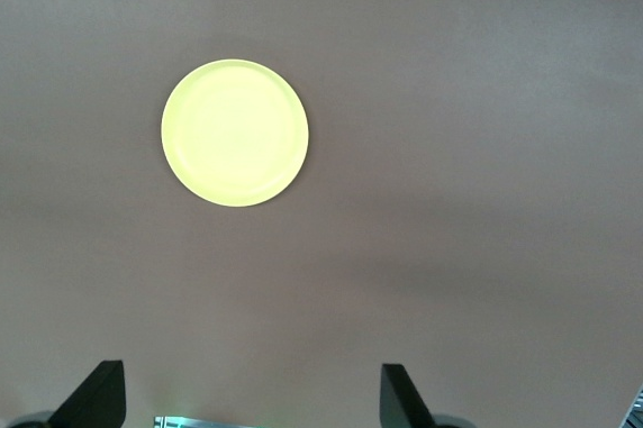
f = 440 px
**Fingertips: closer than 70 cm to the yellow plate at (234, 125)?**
yes

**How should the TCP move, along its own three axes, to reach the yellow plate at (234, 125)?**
5.2 cm to the left, 13.0 cm up and 41.6 cm forward

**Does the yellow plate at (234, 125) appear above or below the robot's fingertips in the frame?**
above

